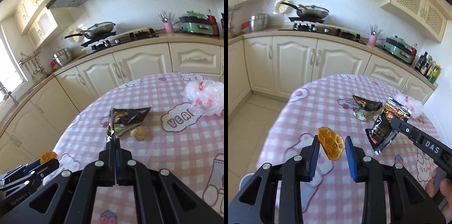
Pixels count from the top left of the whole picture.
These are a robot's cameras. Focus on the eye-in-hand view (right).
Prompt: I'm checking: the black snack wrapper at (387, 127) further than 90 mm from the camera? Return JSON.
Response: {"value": true}

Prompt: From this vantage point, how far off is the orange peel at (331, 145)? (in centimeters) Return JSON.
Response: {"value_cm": 11.4}

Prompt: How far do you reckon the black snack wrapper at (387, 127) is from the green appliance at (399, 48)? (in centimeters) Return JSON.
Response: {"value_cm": 93.6}

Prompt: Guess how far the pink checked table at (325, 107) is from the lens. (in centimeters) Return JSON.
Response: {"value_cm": 23.6}

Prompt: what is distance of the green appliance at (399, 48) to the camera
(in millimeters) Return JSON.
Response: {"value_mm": 729}

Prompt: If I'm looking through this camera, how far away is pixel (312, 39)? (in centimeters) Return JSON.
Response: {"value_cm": 63.7}

